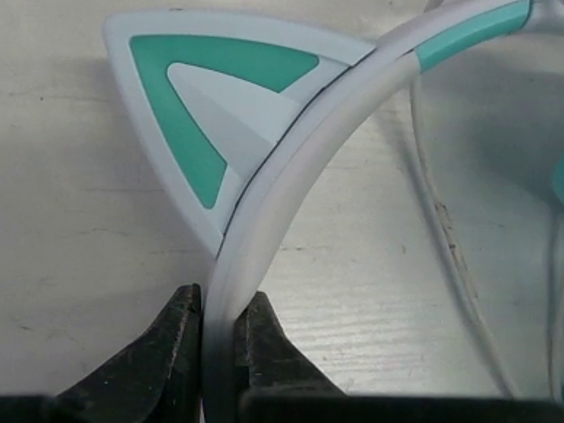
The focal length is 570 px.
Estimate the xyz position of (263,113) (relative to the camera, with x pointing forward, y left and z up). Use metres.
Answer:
(0.117, 0.004, 0.020)

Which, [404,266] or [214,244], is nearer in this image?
[214,244]

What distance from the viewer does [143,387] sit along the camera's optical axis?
0.264ft

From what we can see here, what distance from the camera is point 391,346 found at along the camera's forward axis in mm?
174

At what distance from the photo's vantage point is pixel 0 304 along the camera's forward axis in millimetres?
142

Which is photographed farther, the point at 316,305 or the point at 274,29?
the point at 316,305

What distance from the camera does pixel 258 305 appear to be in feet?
0.410

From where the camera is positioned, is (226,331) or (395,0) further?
(395,0)

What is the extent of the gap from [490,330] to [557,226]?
3.9 centimetres

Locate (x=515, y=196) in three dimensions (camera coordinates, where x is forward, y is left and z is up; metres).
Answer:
(0.182, -0.072, 0.005)

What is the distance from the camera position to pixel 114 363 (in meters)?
0.091

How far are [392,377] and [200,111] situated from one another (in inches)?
4.11

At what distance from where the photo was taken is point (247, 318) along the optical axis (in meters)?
0.116

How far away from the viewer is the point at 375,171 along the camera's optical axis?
16.8 cm

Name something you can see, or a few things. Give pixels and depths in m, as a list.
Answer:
- white-and-teal cat ear (214, 88): 0.116 m
- headband (373, 59): 0.114 m

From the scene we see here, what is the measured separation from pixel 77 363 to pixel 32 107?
6.8 cm

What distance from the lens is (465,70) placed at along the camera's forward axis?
0.174 metres
